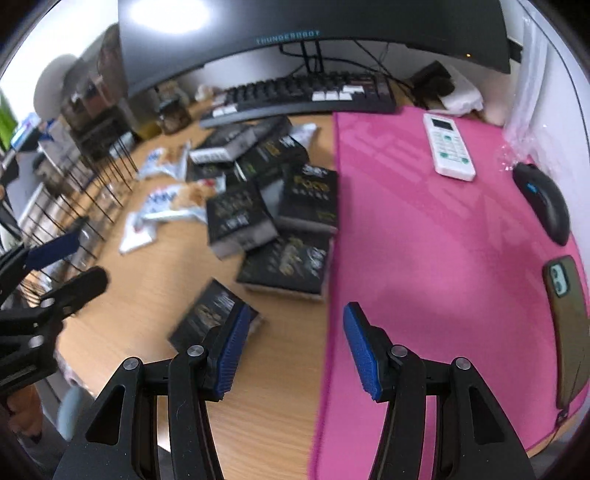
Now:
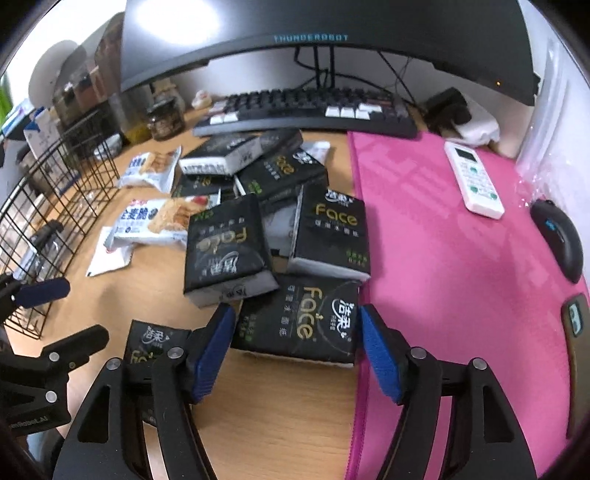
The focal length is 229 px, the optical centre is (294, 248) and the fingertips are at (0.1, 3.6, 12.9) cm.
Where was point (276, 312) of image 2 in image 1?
[266, 254]
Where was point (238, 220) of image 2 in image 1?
[243, 193]
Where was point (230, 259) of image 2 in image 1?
[242, 217]
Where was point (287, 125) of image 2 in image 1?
[279, 112]
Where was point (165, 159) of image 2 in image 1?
[177, 152]
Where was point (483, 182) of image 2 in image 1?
[455, 148]
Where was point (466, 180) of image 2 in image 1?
[437, 147]
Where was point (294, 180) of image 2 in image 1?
[280, 161]
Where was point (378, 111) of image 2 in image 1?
[360, 91]
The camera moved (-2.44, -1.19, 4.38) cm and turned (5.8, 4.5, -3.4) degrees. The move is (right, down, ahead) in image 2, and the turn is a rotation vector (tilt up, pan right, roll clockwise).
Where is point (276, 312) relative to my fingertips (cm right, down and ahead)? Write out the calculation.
In image 1: (266, 254)
Lens distortion: small
With the camera's turn undone = (266, 254) rotated by (-5.8, -4.5, 3.4) degrees = (246, 275)
Parallax in y = 275 - 312 = -37 px
Pixels from centre = 275 - 248 = 27 px
Depth = (focal length * move down - pixels from centre * move ahead) / parallax = (229 * (-1.19) - 27 * 4.38) / (-37) = (-272.51 - 118.26) / (-37) = -390.77 / (-37) = 10.6 cm
Right of the camera = (x - centre x) * depth / focal length = (276 - 294) * 10.6 / 229 = -0.8 cm
Down from the camera = (y - centre y) * depth / focal length = (312 - 248) * 10.6 / 229 = 3.0 cm
Offset = (right, down, depth) - fingertips = (-0.8, 3.0, 10.6) - (0.1, 3.6, 12.9) = (-0.9, -0.6, -2.3) cm
Would closing now pinch that exact spot? maybe
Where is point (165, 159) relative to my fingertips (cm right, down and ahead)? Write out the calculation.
In image 1: (177, 152)
Lens distortion: too large to triangulate
Estimated depth ~ 20.8 cm
Right of the camera ~ -14.1 cm
Down from the camera ~ -9.7 cm
Offset = (right, down, depth) - fingertips = (-14.1, -9.7, 20.8) - (0.1, 3.6, 12.9) = (-14.2, -13.3, 7.9) cm
Would closing now pinch that exact spot? no
